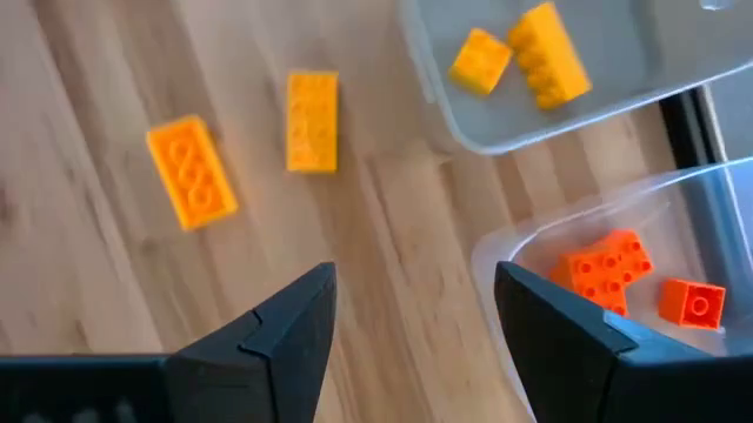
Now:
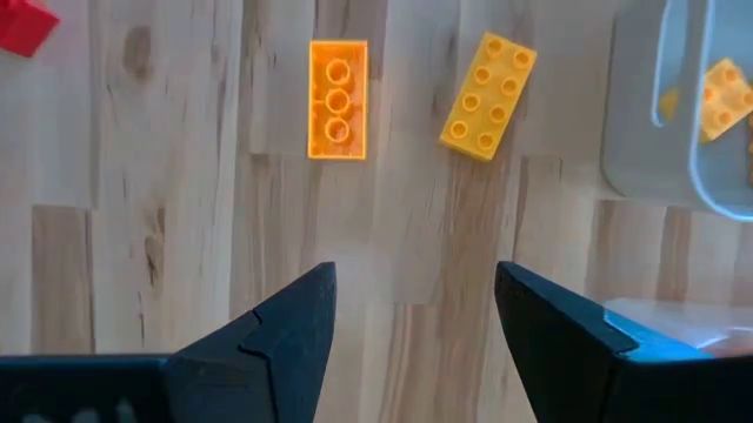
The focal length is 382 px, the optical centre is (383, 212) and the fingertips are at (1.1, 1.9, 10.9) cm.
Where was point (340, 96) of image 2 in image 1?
[192, 168]
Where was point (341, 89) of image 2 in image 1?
[190, 162]
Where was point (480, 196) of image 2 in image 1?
[344, 201]
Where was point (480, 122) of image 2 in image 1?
[313, 144]
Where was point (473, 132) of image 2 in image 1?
[311, 153]
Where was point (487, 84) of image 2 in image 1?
[305, 112]
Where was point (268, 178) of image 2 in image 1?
[162, 259]
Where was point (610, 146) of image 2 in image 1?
[425, 121]
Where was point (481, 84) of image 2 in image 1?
[301, 114]
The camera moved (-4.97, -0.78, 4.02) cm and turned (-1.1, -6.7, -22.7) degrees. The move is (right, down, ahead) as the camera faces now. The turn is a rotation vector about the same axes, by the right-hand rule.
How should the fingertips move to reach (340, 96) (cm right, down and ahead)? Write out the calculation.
Same point in image 1: (192, 168)
Lens distortion: small
Corrected for the turn = (192, 168) rotated by (1.1, 6.7, 22.7) degrees = (274, 104)
Disparity in x = 274 - 340 = -66 px
Pixels from centre = 274 - 383 = -109 px
Depth = (focal length * move right - pixels from centre * move ahead) / disparity = (382 * (-4.97) - (-109) * 4.02) / (-66) = (-1898.54 - (-438.18)) / (-66) = -1460.36 / (-66) = 22.1 cm
Right of the camera = (x - centre x) * depth / focal length = (340 - 383) * 22.1 / 382 = -2.5 cm
Down from the camera = (y - centre y) * depth / focal length = (96 - 212) * 22.1 / 382 = -6.7 cm
Offset = (right, down, depth) - fingertips = (-2.5, -6.7, 22.1) - (1.1, 1.9, 10.9) = (-3.6, -8.6, 11.2) cm
Between the fingers? no
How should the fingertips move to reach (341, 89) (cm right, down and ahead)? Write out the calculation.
Same point in image 1: (190, 162)
Lens distortion: small
Corrected for the turn = (190, 162) rotated by (1.1, 6.7, 22.7) degrees = (275, 98)
Disparity in x = 275 - 341 = -66 px
Pixels from centre = 275 - 383 = -108 px
Depth = (focal length * move right - pixels from centre * move ahead) / disparity = (382 * (-4.97) - (-108) * 4.02) / (-66) = (-1898.54 - (-434.16)) / (-66) = -1464.38 / (-66) = 22.2 cm
Right of the camera = (x - centre x) * depth / focal length = (341 - 383) * 22.2 / 382 = -2.4 cm
Down from the camera = (y - centre y) * depth / focal length = (89 - 212) * 22.2 / 382 = -7.1 cm
Offset = (right, down, depth) - fingertips = (-2.4, -7.1, 22.2) - (1.1, 1.9, 10.9) = (-3.5, -9.0, 11.3) cm
Between the fingers? no
